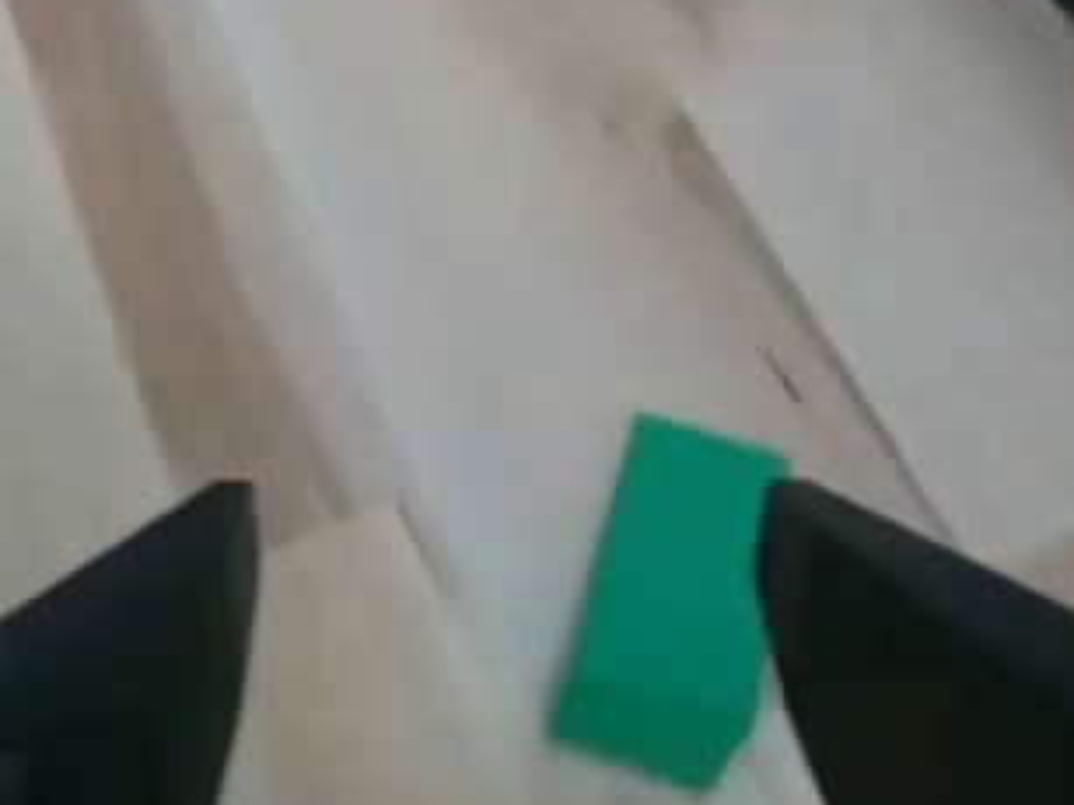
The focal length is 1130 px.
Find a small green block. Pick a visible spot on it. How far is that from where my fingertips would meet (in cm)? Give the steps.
Where the fingertips would meet: at (514, 530), depth ≈ 10.9 cm
Small green block: at (669, 593), depth ≈ 19.4 cm
Ahead = object depth - fingertip depth = 19.4 - 10.9 = 8.5 cm
Right of the fingertips ≈ 3.5 cm
Down from the fingertips ≈ 2.5 cm
Straight-line distance = √(ahead² + right² + down²) = √(8.5² + 3.5² + 2.5²) = 9.5 cm
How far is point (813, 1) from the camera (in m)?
0.262
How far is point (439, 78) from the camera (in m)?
0.256
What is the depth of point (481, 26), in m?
0.262
